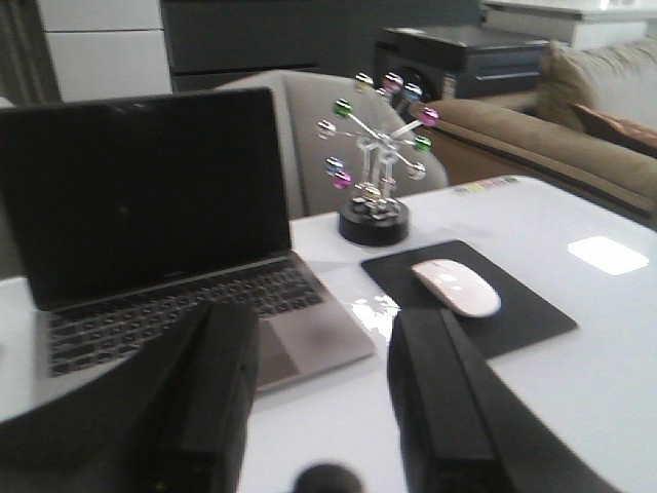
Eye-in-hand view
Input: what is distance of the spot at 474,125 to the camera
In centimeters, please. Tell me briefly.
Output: About 151.4 centimeters.
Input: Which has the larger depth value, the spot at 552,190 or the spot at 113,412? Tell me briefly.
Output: the spot at 552,190
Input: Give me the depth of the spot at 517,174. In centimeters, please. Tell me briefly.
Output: Roughly 138.7 centimeters.
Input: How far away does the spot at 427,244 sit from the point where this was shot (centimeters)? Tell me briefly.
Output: 69.3 centimeters from the camera.
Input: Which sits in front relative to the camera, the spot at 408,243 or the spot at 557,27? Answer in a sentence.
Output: The spot at 408,243 is nearer the lens.
